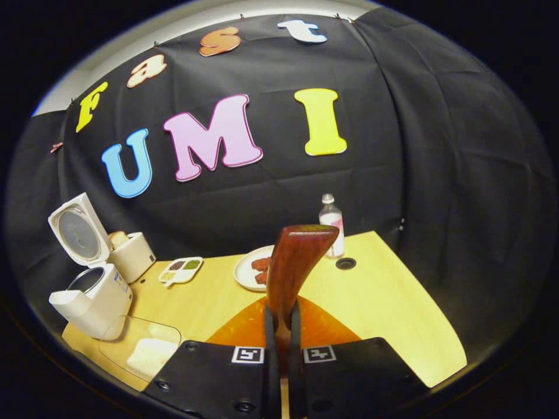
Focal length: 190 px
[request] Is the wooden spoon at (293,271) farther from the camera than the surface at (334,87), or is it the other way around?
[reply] surface at (334,87)
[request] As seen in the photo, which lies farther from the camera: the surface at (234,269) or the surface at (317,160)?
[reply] surface at (317,160)
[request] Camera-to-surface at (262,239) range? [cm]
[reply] 73
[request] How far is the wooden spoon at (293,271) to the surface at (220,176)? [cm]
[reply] 63
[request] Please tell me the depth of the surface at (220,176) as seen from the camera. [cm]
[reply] 65
